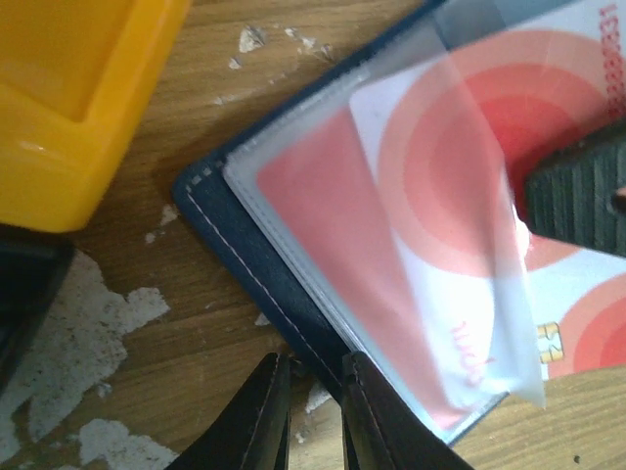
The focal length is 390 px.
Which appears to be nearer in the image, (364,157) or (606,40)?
(606,40)

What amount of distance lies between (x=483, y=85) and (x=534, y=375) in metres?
0.07

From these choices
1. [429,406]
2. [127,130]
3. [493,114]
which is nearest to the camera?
[127,130]

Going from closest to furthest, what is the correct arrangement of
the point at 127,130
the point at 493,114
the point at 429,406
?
the point at 127,130, the point at 493,114, the point at 429,406

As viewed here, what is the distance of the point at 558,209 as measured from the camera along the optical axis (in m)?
0.08

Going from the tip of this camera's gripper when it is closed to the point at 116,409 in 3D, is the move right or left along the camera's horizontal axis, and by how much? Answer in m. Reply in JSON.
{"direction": "left", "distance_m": 0.046}

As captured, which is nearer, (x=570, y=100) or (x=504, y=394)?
(x=570, y=100)

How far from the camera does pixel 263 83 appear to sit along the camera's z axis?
8.9cm

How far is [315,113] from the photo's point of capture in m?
0.09

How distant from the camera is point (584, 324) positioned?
9.5 centimetres

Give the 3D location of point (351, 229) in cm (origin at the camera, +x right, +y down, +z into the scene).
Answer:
(1.0, -0.2, 9.2)

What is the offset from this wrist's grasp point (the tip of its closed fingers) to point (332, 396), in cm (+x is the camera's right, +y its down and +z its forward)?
(0.5, 0.6, 0.4)

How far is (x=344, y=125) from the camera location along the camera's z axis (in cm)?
9.0

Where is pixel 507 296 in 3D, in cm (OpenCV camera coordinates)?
(4.9, 1.4, 9.5)

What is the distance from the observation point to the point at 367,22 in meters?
0.09

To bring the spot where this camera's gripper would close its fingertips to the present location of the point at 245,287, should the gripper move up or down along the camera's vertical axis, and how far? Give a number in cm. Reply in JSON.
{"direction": "up", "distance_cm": 2.3}

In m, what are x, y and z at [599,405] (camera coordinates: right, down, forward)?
(0.096, 0.055, 0.126)

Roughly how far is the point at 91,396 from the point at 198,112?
0.227 ft

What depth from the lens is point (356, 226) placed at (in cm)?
9.2

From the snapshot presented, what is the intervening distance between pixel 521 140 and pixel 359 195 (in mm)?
36

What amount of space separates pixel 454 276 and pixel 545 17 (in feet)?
0.18

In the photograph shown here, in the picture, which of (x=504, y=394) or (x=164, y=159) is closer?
(x=164, y=159)

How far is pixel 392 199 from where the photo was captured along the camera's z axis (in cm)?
9.1

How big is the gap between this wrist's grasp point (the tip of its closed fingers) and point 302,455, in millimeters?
25

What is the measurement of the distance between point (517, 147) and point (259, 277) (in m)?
0.06

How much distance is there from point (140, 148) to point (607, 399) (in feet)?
0.53

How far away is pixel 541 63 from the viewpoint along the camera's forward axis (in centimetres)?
7.2
